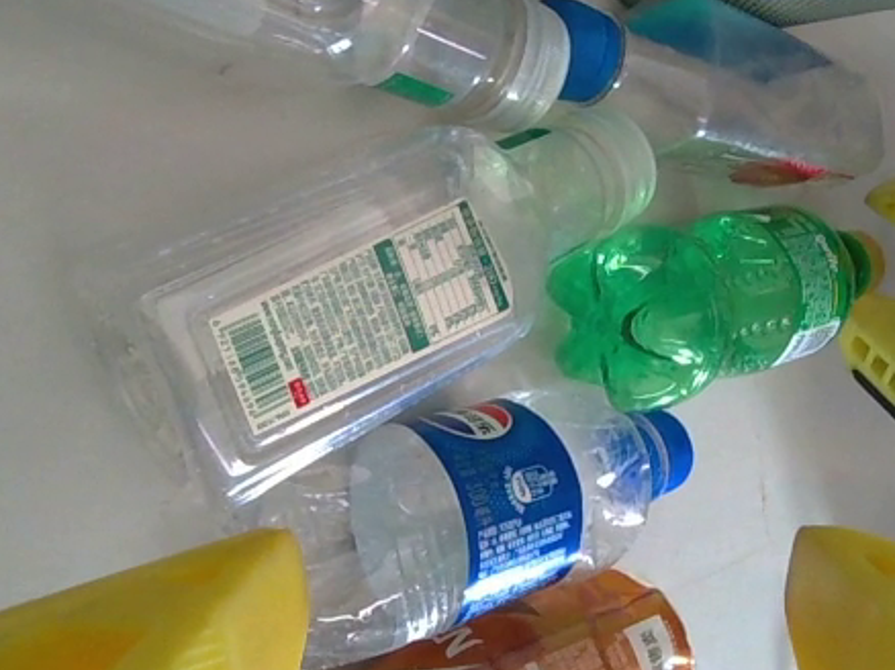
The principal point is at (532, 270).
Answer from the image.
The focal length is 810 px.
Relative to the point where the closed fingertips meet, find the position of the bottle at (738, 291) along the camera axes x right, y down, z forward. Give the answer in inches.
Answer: (2.6, -1.1, 6.7)
